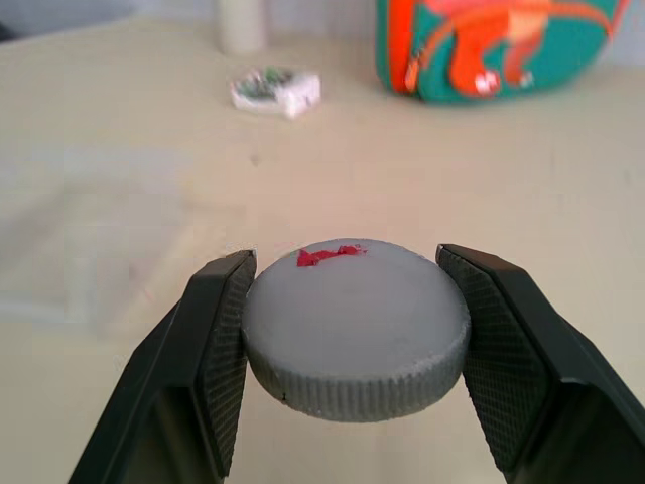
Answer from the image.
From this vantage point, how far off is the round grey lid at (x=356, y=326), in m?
The depth is 0.074 meters.
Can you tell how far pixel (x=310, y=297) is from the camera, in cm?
Looks like 8.2 centimeters.
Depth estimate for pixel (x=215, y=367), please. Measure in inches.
2.5 inches from the camera.
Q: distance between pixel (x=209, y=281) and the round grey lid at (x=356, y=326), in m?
Roughly 0.030 meters.
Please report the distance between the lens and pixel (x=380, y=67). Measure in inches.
Pixel (x=380, y=67) sits about 15.1 inches away.
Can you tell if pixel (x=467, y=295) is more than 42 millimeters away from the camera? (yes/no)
Yes
